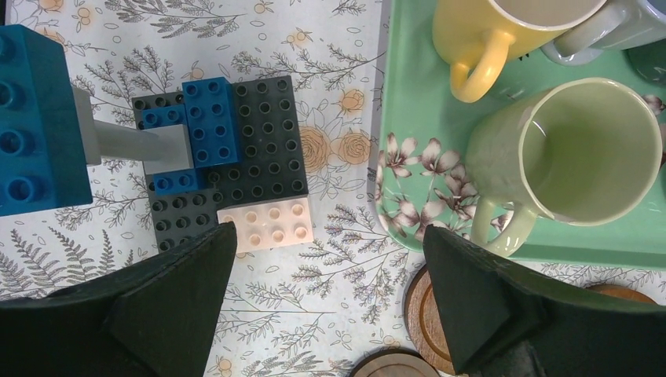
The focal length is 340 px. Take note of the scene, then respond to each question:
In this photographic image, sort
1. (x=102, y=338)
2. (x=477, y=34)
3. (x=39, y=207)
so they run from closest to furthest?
(x=102, y=338) → (x=39, y=207) → (x=477, y=34)

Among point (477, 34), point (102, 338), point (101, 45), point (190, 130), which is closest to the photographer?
point (102, 338)

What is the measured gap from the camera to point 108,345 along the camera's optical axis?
66 mm

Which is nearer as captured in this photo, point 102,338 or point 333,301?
point 102,338

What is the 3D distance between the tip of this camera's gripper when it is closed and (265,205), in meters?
0.097

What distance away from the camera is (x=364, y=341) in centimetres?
29.2

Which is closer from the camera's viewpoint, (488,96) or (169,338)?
(169,338)

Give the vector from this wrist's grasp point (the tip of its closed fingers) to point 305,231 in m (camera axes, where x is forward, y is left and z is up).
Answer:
(0.087, 0.018, -0.009)

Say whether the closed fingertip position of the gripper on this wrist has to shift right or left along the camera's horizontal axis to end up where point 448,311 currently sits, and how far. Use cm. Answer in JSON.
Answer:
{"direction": "right", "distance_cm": 4.3}

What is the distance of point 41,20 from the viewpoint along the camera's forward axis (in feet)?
0.874

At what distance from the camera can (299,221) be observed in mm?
236

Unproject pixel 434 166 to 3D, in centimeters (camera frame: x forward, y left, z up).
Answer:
(28.4, -8.4, 2.1)

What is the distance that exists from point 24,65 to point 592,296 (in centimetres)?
18.1

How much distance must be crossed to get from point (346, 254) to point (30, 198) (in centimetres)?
21.4

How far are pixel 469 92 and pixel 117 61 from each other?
0.269 metres

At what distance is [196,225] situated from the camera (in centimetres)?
27.1

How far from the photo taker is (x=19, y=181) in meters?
0.114

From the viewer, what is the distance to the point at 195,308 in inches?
4.24

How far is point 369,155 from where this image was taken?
0.284 m

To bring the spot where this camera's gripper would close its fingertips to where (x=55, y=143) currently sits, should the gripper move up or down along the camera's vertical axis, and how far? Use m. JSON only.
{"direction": "up", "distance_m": 0.036}

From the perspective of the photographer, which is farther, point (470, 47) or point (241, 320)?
point (241, 320)

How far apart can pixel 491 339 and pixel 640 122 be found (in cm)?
19.9

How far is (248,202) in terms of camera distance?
27.0cm

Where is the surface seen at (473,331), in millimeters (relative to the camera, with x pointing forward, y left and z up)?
(99, -41, -41)

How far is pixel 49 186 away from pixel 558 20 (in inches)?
10.17

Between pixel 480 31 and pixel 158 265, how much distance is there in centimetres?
20.7

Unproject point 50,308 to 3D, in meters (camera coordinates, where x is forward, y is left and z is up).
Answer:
(0.054, 0.046, -0.019)
